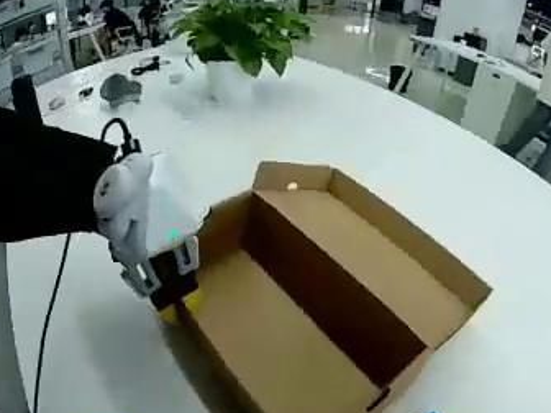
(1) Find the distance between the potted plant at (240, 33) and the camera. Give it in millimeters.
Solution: 810 millimeters
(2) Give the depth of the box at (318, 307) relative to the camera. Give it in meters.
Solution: 0.394 meters
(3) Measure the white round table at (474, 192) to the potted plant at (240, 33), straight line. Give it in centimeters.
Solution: 67.2 centimeters
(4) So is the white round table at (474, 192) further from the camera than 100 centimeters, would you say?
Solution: no
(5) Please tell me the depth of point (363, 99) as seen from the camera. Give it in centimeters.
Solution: 103.7 centimeters
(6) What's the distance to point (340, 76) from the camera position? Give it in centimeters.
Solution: 124.7 centimeters
